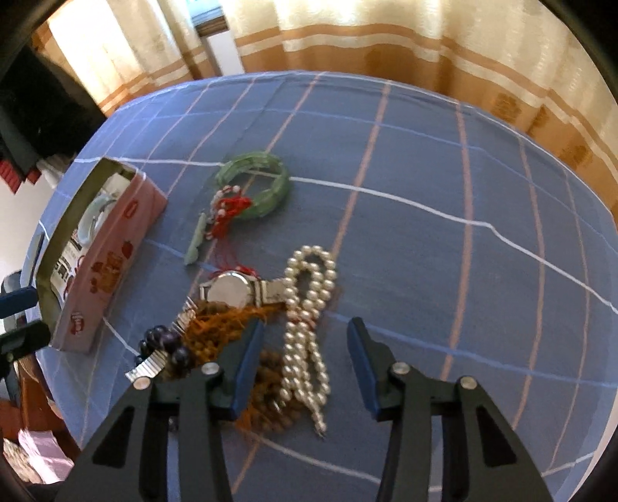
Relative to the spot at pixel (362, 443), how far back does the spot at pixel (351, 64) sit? 33.0 centimeters
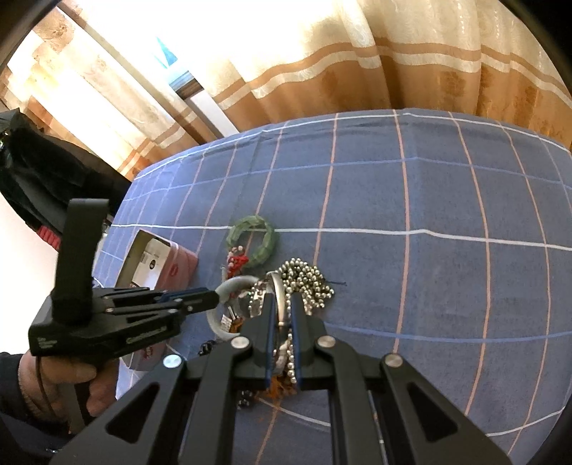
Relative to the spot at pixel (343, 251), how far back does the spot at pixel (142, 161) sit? 79.8 centimeters
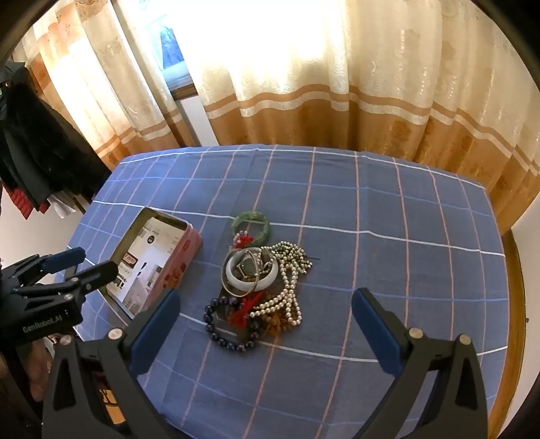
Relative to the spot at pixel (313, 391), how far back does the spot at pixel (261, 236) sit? 12.6 centimeters
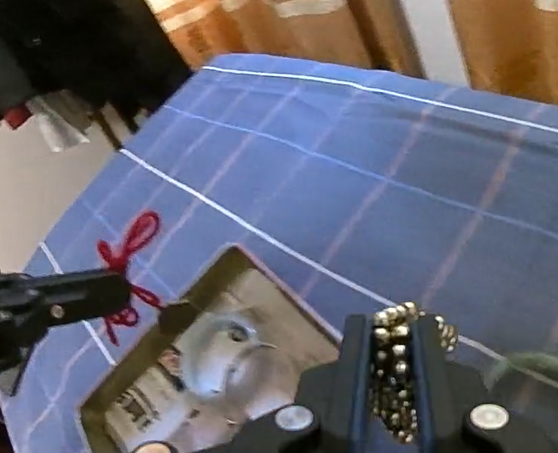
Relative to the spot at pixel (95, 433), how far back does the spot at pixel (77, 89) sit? 71.1 centimeters
